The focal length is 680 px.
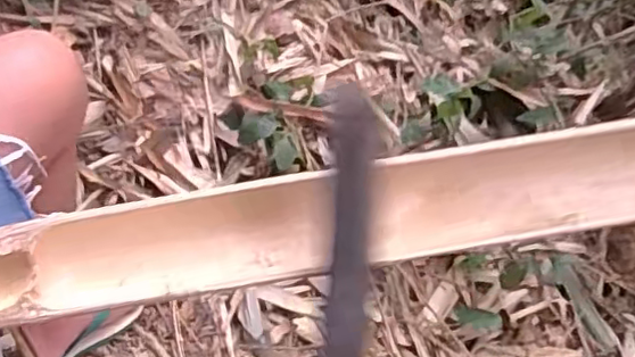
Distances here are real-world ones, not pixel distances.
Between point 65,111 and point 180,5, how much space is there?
907 millimetres

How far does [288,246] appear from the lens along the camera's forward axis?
0.372 meters

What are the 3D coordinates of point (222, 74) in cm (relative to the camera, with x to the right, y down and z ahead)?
(-19.4, -20.6, 137.7)

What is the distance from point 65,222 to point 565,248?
1.342 m

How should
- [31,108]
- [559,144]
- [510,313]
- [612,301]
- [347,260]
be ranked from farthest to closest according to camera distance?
[612,301] > [510,313] > [31,108] > [559,144] > [347,260]

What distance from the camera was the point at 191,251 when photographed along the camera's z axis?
358mm

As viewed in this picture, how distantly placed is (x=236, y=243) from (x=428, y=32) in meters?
1.367

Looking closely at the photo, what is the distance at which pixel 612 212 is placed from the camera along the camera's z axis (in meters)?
0.402

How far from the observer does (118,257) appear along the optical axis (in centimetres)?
34.5

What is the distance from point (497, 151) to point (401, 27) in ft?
4.089

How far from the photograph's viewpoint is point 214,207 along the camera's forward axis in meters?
0.354

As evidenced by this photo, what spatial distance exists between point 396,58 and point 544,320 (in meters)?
0.603

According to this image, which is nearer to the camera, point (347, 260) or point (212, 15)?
point (347, 260)

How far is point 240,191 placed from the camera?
1.167 feet

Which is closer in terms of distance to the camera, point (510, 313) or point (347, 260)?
point (347, 260)

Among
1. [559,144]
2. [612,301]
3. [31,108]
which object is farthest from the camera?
[612,301]

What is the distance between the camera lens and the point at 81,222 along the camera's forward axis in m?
0.328

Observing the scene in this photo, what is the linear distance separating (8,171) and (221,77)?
88.1 centimetres

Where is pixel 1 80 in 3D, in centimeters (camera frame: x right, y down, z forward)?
(-25.4, -8.3, 52.1)

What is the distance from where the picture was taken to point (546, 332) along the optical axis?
1.432 metres

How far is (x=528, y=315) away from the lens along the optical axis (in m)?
1.405

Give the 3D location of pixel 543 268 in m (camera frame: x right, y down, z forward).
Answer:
(0.427, 0.186, 1.494)

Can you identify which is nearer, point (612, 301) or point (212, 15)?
point (212, 15)
